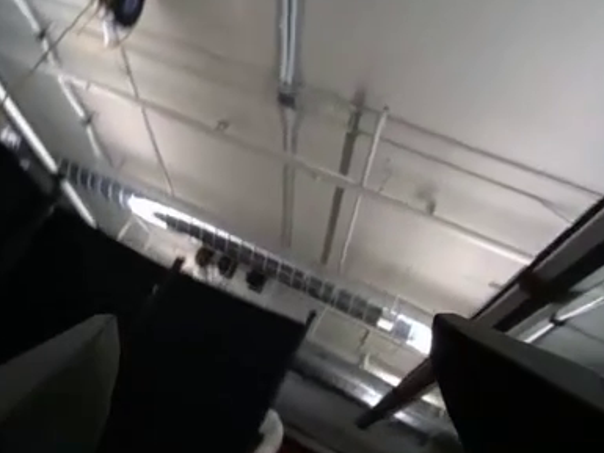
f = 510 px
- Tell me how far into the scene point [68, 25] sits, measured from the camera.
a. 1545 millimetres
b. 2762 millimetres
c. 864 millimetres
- b.
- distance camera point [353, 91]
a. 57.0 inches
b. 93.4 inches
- b.
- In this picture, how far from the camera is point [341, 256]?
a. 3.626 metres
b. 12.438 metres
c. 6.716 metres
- a.
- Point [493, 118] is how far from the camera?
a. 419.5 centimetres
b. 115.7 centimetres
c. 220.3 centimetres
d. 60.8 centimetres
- c.
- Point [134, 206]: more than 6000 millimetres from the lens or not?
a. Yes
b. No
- b.
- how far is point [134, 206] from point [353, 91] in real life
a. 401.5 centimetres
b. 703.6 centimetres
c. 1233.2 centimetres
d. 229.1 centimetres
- d.
